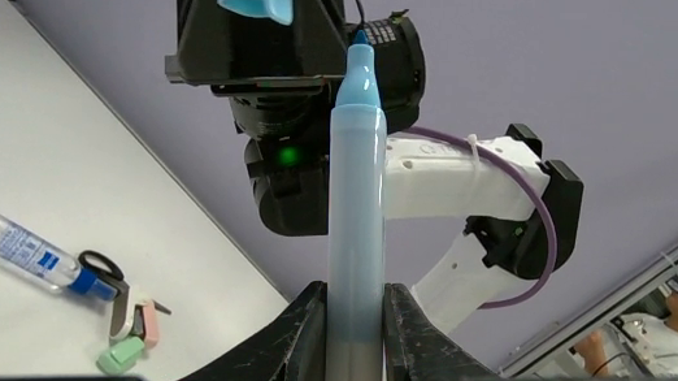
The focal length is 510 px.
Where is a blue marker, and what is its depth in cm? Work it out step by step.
Location: (356, 124)
Edges: (329, 224), (384, 225)
Span in the image = √((384 - 329)² + (225 - 224)²) = 55 px
Physical span ≈ 1.4 cm
Distance from the camera = focal length · physical span / span in the image = 510 · 1.4 / 55 = 13.0 cm
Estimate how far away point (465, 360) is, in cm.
8.4
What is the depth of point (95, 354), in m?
0.470
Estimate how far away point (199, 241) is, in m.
0.748
